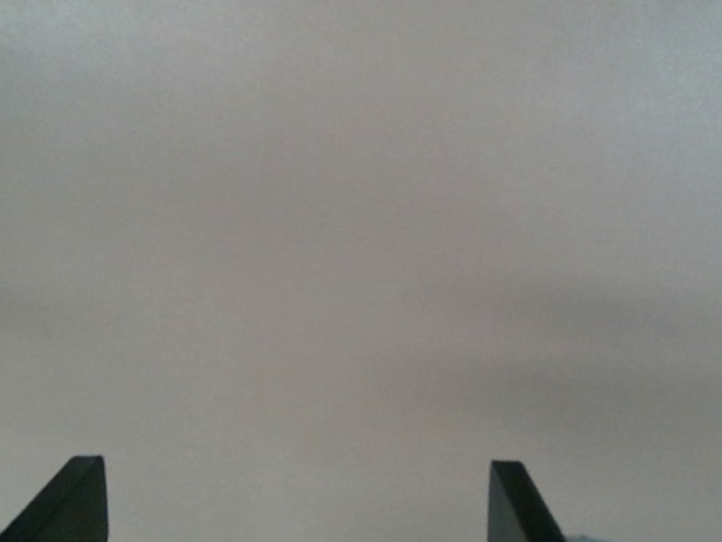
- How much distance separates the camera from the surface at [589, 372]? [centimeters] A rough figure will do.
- Close to 60 centimeters.
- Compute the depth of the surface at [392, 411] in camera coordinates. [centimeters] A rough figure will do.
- 61 centimeters.
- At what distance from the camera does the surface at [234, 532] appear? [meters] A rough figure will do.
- Estimated at 0.63 meters.
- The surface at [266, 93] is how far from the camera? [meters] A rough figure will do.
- Looks like 0.54 meters.
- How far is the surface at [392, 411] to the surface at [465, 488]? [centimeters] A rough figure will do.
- My estimate is 11 centimeters.
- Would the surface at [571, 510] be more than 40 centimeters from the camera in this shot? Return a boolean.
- True
